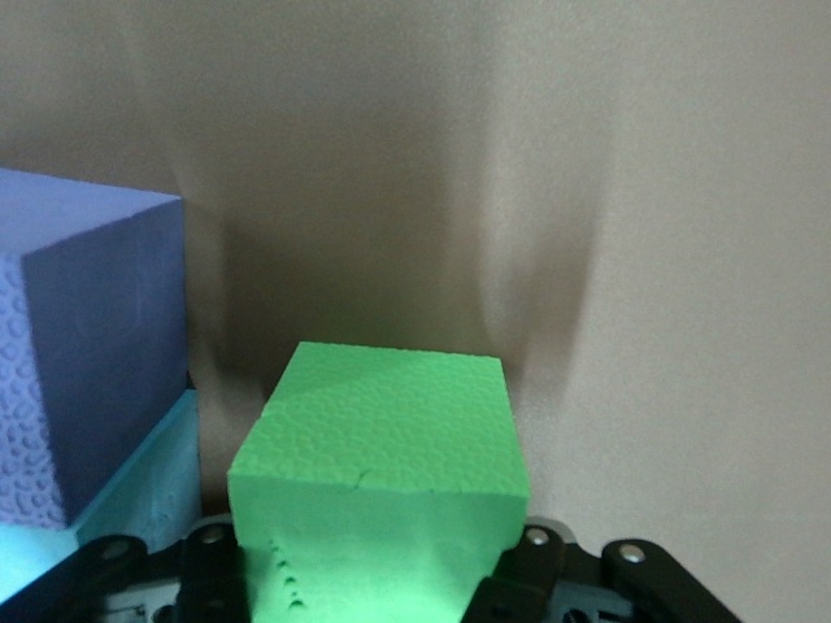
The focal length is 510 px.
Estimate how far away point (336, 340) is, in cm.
15.1
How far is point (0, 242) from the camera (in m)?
0.086
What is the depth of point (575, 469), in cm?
16.8
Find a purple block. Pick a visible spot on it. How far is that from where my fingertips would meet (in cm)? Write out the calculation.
Where the fingertips would meet: pixel (388, 507), depth ≈ 16.4 cm
Purple block: pixel (94, 349), depth ≈ 10.4 cm
Ahead = object depth − fingertip depth = 10.4 − 16.4 = -6.0 cm
Right of the fingertips ≈ -5.8 cm
Down from the fingertips ≈ -5.5 cm
Total distance = √(ahead² + right² + down²) = √((-6.0)² + (-5.8)² + (-5.5)²) = 10.0 cm
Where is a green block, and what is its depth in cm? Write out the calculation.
Pixel: (379, 487)
Edges: (229, 482), (527, 482)
Apparent span = 527 − 229 = 298 px
Real span ≈ 5.9 cm
Depth = focal length × real span / apparent span = 510 × 5.9 / 298 = 10.1 cm
